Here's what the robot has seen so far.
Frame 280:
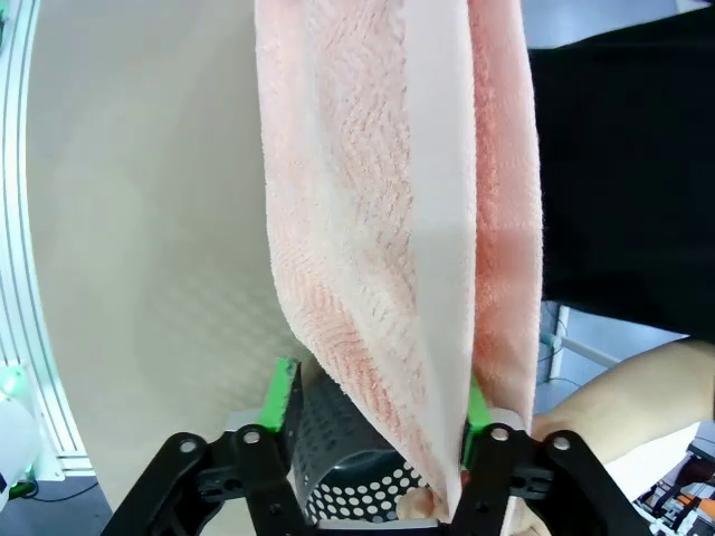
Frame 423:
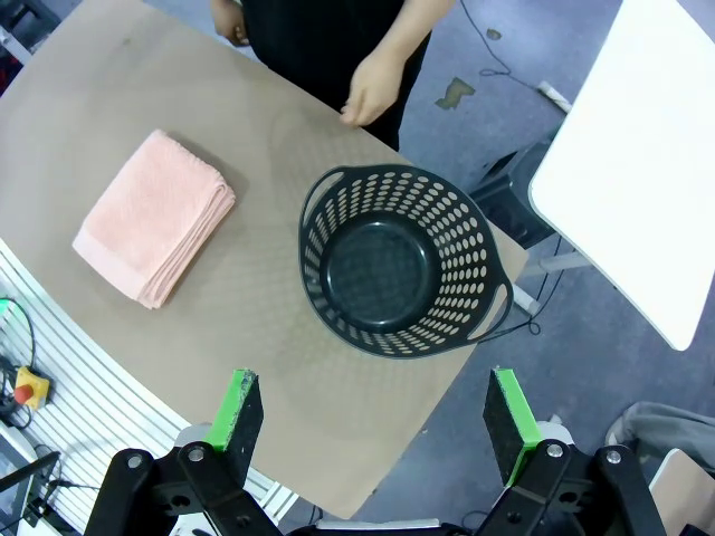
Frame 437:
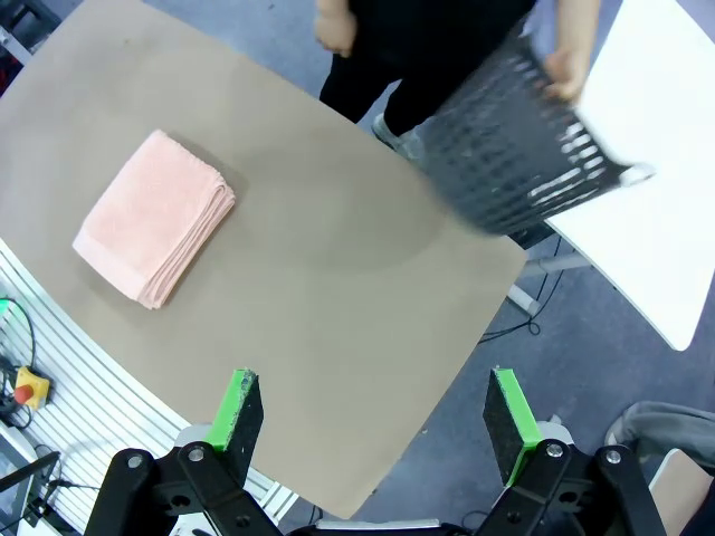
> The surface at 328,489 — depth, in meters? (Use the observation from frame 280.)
0.521 m
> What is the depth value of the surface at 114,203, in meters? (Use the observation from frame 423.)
0.585 m
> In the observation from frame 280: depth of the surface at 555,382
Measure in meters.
2.001 m
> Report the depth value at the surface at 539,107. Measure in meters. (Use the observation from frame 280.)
0.456 m
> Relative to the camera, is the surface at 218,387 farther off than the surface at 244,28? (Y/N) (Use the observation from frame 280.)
Y
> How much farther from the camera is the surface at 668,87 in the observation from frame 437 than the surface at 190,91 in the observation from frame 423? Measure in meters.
0.135 m
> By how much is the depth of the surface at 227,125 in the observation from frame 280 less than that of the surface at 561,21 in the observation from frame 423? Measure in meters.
1.422 m
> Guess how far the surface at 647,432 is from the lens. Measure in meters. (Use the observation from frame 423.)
1.492 m
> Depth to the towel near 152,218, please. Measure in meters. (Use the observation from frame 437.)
0.594 m
